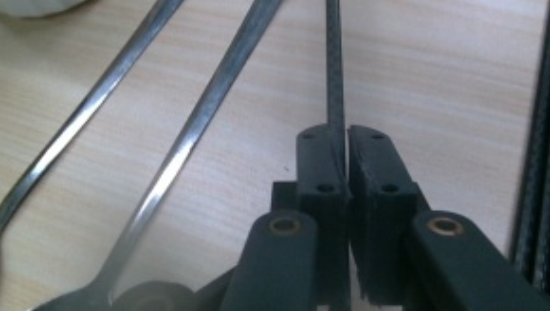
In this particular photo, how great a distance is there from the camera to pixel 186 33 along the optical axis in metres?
0.167

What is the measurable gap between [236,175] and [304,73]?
4.7cm

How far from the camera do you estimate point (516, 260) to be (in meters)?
0.117

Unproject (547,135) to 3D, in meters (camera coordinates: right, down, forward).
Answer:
(0.092, -0.007, 0.132)

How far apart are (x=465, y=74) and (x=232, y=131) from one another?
0.089m

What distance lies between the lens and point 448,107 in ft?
0.469

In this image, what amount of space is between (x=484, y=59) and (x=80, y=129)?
0.152m

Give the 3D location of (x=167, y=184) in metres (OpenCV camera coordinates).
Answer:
(-0.035, 0.010, 0.140)

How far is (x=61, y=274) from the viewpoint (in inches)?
5.15

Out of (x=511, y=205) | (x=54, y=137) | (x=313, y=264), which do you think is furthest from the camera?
(x=54, y=137)

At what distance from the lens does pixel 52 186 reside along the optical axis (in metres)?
0.144

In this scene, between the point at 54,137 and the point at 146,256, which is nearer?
the point at 146,256

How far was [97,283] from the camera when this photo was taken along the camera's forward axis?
12.8 cm

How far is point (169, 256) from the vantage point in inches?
5.14

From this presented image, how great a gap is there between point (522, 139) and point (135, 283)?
134 mm

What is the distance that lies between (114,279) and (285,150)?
66mm

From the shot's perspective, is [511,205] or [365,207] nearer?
[365,207]

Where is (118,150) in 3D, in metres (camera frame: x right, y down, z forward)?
(-0.054, -0.002, 0.147)

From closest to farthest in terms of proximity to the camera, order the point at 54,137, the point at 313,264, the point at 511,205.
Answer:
1. the point at 313,264
2. the point at 511,205
3. the point at 54,137

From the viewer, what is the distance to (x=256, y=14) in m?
0.168

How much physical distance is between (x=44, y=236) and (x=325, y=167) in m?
0.101

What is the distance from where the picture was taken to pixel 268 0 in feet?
0.556

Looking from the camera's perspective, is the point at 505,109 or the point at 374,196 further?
the point at 505,109
